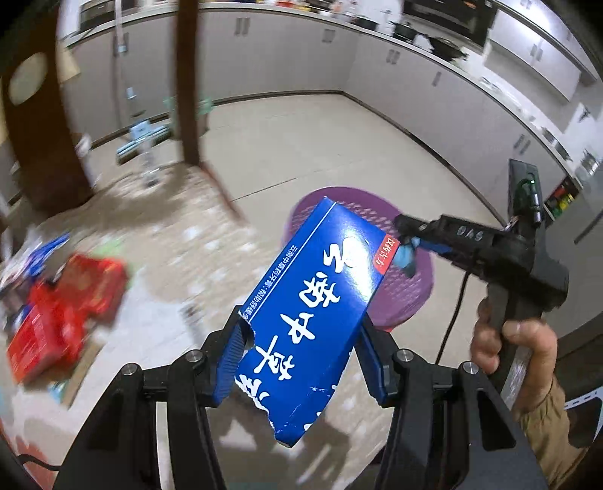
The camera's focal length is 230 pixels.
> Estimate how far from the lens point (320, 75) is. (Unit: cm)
157.3 cm
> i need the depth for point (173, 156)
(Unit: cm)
92.5 cm
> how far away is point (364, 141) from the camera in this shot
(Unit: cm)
135.6 cm
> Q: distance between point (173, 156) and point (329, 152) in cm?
80.6 cm
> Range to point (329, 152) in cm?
117.0 cm
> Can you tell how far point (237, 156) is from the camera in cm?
100.4 cm
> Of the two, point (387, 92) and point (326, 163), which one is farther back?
point (387, 92)
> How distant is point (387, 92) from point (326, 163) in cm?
116.8 cm
